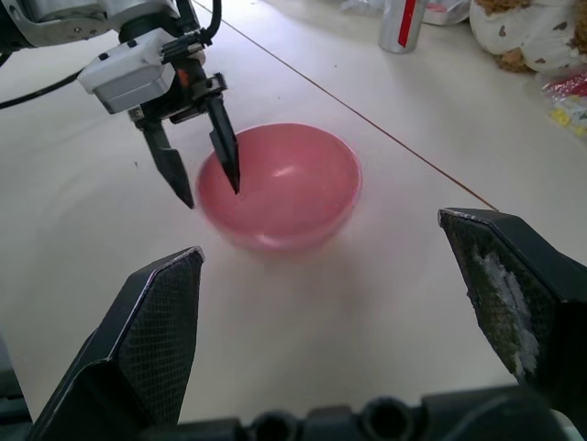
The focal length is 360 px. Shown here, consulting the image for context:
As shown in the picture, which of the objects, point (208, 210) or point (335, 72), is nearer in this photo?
point (208, 210)

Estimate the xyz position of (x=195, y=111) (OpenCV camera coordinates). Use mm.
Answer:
(-67, -78, 260)

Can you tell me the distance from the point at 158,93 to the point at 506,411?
20.4 cm

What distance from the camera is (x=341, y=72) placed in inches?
17.65

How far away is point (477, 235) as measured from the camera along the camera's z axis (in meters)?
0.080

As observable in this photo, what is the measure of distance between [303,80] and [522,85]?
10.68 inches

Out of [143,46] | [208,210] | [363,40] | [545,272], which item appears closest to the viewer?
[545,272]

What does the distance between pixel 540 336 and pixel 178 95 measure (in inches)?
9.02

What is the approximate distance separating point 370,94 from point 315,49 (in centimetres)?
11.1

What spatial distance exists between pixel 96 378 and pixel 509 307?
7.6 cm

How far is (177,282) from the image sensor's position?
8.5 centimetres

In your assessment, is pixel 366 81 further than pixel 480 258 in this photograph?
Yes

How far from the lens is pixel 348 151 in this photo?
0.295 meters

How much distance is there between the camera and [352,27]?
0.515 meters

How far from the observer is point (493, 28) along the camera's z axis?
1.380 ft

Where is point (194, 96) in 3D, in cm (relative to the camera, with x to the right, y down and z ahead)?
(-6.2, -8.2, 23.9)

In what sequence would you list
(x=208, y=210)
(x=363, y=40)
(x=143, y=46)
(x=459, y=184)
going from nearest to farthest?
(x=143, y=46), (x=208, y=210), (x=459, y=184), (x=363, y=40)

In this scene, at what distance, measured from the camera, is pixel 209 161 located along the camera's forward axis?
0.292 meters

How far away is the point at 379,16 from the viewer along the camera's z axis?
0.527 metres

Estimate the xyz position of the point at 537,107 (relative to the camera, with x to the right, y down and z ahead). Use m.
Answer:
(0.291, -0.131, 0.419)

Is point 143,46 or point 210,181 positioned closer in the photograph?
point 143,46

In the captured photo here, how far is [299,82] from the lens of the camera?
432 mm

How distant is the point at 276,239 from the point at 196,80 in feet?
0.394
